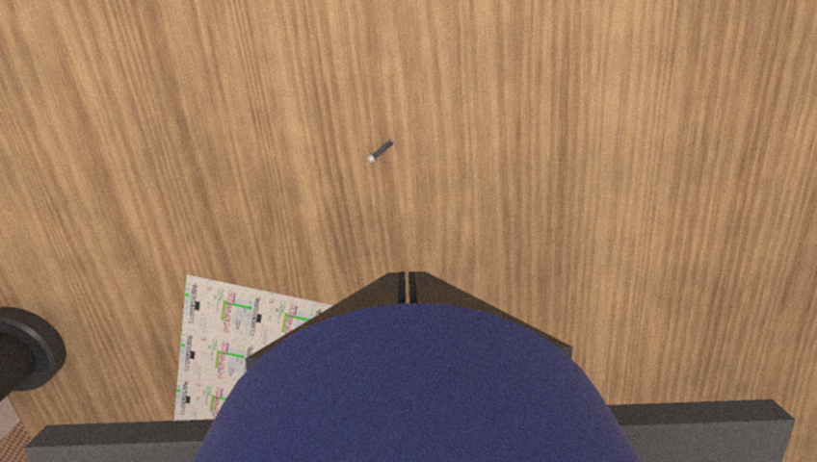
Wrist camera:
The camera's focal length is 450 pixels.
Tell me whether the bolt is left or right of the end effector.
Answer: left
Tell me whether point (61,233) is left or right of the end effector.
Answer: left
Tell me whether point (503,8) is left or right of the end effector.
Answer: right
